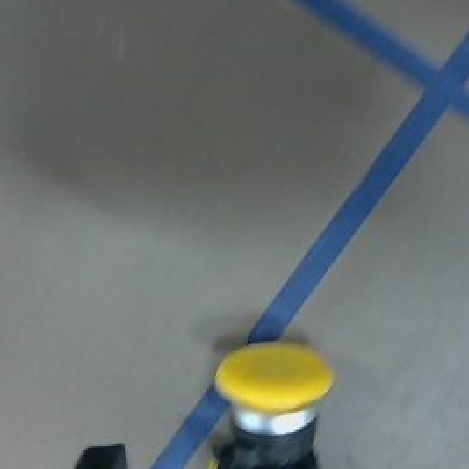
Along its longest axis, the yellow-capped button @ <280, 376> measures 1.5 in.
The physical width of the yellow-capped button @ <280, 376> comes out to 0.9 in.
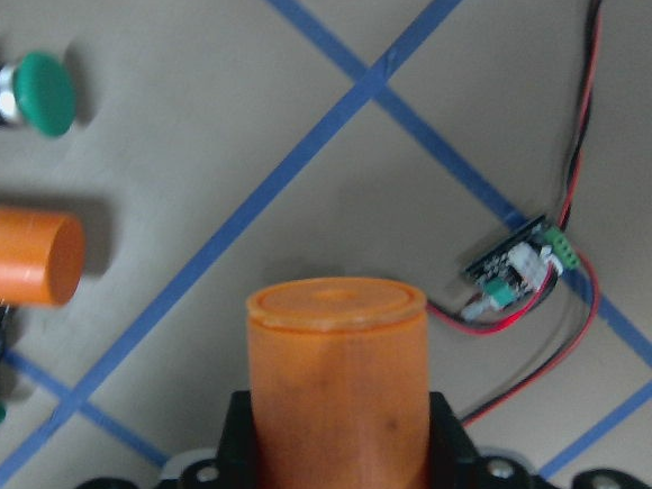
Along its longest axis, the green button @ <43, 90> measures 1.3 in.
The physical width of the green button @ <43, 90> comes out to 0.9 in.
